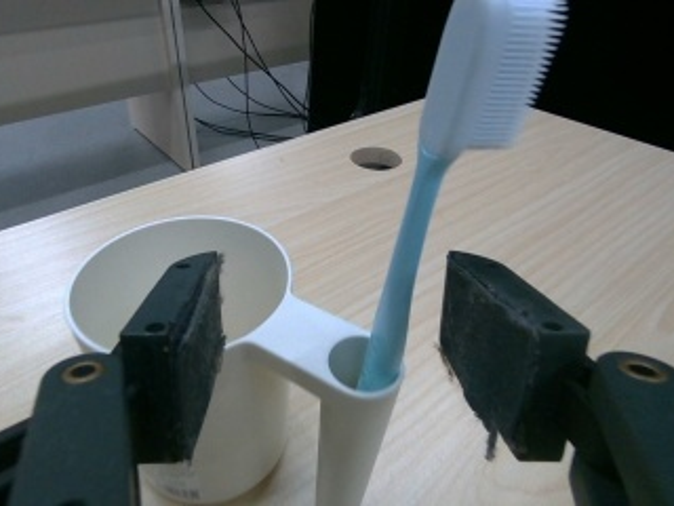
<question>Is the point at (521,422) in excess of 18cm from the lens? Return a boolean.</question>
<answer>False</answer>
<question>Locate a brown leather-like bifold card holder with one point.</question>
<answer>I don't see the brown leather-like bifold card holder anywhere in the frame.</answer>
<question>depth of the toothbrush
Use cm. A rough figure will do. Tell me briefly.</question>
<answer>It's roughly 9cm from the lens.</answer>
<question>Give a pixel on the white cup holder, and its distance along the optical axis in cm.</question>
<answer>(253,424), 16cm</answer>
